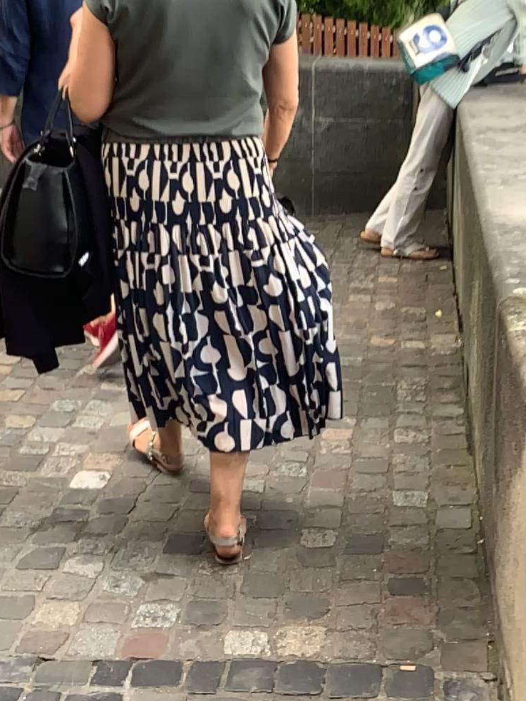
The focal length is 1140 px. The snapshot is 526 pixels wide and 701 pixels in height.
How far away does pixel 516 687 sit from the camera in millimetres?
1744

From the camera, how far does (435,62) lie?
15.5 ft

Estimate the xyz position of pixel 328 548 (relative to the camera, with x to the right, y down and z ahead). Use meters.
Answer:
(0.16, 0.46, 2.75)

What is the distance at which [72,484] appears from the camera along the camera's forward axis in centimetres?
308

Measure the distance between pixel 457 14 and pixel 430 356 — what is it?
5.46 feet

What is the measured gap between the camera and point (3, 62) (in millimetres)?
3636

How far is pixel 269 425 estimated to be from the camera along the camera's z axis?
2.64 m

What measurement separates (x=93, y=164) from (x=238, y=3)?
47cm

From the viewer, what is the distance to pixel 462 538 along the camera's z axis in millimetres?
2756

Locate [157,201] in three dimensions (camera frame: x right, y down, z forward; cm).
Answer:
(-23, -32, 246)

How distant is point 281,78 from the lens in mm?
2613

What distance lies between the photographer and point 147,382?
2658 millimetres

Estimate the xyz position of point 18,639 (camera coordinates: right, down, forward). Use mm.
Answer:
(-489, 578, 2419)

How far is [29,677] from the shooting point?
7.54 ft
